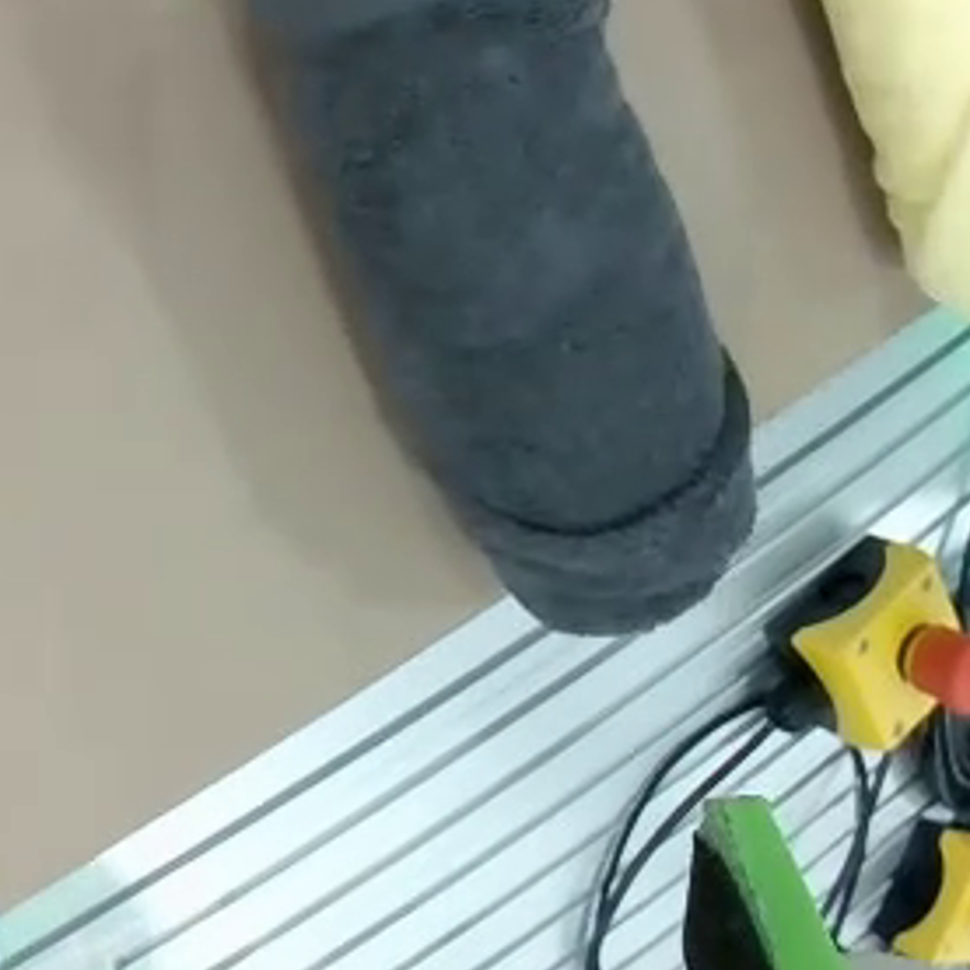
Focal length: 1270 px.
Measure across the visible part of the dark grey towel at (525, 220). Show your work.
Actual span: about 7.4 cm
Opposite edges: (355, 279), (656, 175)
Span in the image = sqrt((656 - 355)^2 + (279 - 175)^2) = 318 px
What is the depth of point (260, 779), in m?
0.522
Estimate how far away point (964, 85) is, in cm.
32.2
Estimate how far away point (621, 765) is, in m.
0.591
